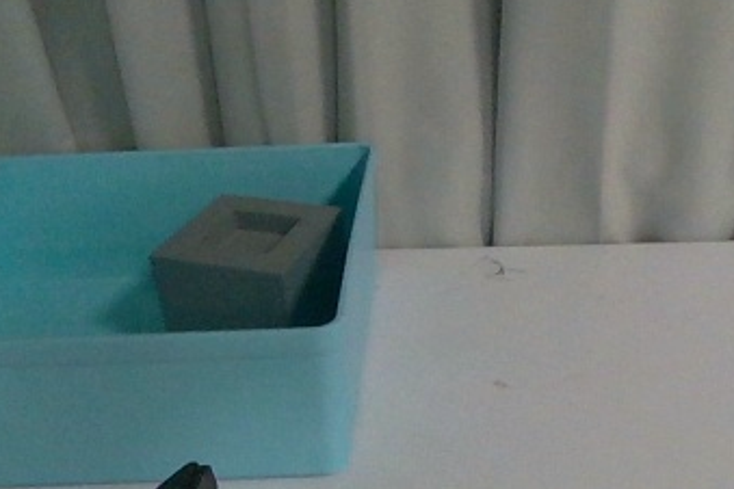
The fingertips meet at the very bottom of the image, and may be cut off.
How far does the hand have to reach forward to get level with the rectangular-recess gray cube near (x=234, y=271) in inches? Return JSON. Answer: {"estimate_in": 14.1}
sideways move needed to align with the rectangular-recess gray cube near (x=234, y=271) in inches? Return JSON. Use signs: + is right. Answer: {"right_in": -5.5}
